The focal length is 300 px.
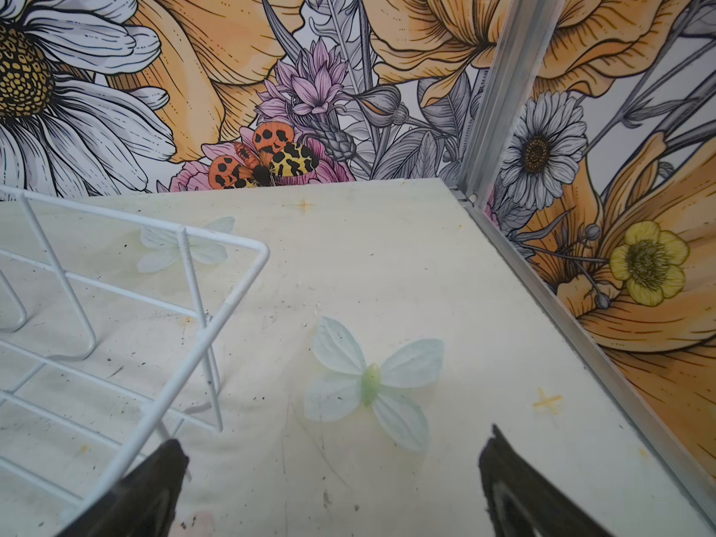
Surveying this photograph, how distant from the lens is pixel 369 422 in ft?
0.644

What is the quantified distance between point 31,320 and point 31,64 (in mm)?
262

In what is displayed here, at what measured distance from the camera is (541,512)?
67mm

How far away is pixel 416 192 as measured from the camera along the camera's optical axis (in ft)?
1.382

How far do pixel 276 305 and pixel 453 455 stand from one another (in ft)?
0.555

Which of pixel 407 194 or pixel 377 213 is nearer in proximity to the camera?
pixel 377 213

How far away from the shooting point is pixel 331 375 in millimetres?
218

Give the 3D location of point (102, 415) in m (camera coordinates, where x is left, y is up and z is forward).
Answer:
(0.171, -0.091, 0.181)

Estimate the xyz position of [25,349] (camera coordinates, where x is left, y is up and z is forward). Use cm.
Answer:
(26.0, -5.9, 20.9)

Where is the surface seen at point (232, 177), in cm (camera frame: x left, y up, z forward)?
(17.9, 11.9, 41.8)

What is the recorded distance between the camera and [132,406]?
0.615 feet

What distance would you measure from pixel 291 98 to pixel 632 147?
343 mm

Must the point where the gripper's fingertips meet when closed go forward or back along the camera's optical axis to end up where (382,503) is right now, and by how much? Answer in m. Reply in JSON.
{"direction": "forward", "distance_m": 0.074}

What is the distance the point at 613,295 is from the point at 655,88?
6.33 inches

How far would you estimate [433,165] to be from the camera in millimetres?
473

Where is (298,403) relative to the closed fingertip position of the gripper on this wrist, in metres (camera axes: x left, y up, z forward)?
(0.032, -0.032, 0.109)

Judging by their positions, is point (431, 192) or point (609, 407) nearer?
point (609, 407)

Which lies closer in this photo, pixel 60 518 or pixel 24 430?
pixel 60 518

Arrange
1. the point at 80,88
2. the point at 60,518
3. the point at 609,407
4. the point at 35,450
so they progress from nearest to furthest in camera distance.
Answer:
1. the point at 60,518
2. the point at 35,450
3. the point at 609,407
4. the point at 80,88

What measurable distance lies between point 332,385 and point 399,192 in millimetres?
280

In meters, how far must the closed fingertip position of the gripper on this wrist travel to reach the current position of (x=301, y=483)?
0.101

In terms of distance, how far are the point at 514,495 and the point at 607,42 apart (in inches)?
14.90

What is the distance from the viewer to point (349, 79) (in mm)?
377

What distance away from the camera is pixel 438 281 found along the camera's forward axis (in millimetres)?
298

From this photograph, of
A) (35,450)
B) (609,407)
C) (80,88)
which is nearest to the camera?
(35,450)

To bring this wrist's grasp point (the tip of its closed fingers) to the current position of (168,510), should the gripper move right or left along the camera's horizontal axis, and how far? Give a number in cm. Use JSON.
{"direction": "left", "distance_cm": 4.3}

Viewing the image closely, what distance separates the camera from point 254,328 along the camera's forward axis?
241 millimetres
